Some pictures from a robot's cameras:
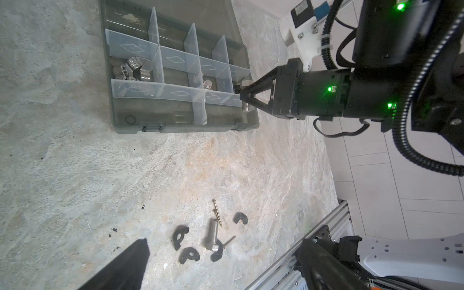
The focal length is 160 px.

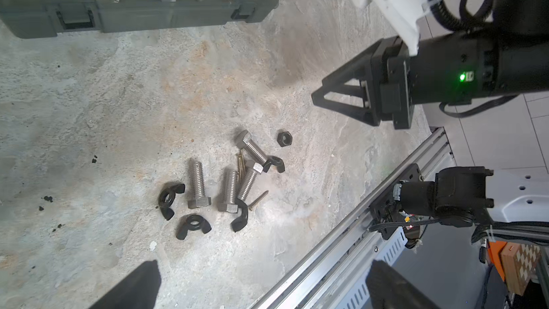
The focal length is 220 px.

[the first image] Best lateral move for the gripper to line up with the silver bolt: left.
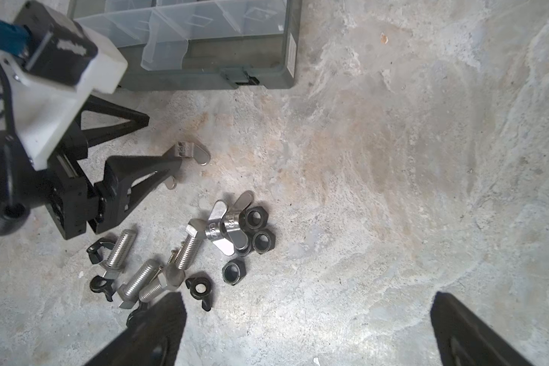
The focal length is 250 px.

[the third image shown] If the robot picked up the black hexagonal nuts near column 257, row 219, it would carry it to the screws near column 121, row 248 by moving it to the left in the frame.
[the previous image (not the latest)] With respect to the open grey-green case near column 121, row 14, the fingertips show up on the right side of the frame.
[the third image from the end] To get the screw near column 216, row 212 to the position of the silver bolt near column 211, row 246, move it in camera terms 0.8 centimetres left, 5.1 centimetres down and 3.4 centimetres back.
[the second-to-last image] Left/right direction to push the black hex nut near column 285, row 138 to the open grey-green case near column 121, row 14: left.
